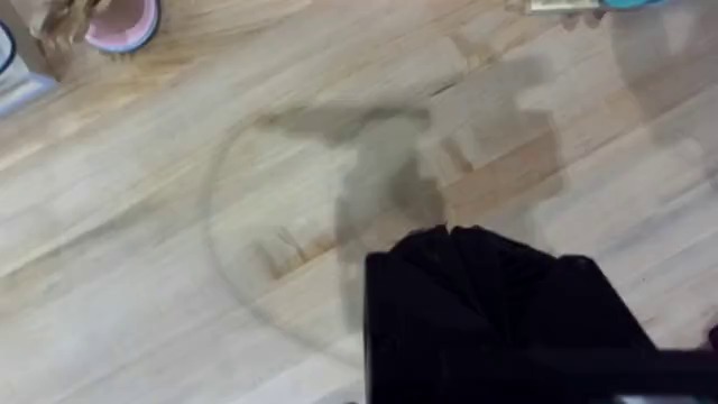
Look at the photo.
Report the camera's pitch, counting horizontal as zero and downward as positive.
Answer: 85°.
